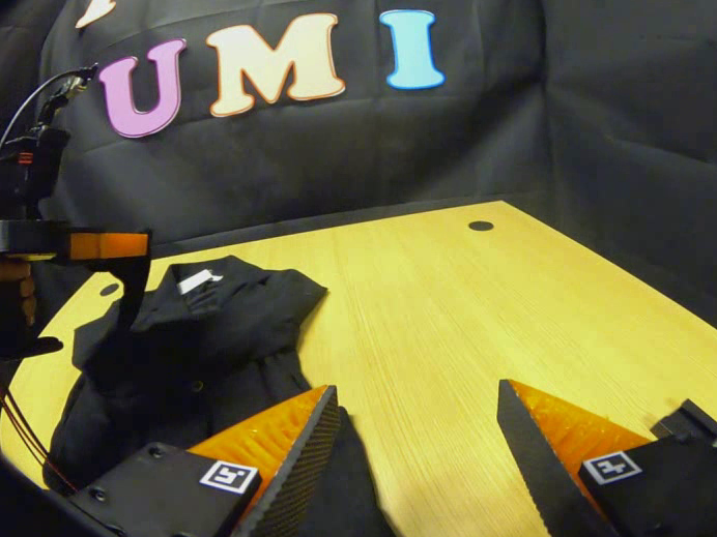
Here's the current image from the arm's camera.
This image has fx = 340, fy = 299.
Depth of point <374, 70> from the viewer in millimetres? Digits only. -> 778
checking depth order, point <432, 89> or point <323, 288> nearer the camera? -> point <323, 288>
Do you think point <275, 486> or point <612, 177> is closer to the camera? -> point <275, 486>
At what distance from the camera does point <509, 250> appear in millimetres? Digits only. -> 559
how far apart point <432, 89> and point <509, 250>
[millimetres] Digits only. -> 598
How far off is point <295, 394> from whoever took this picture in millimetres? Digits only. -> 315
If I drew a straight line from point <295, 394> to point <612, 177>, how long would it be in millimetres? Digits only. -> 971
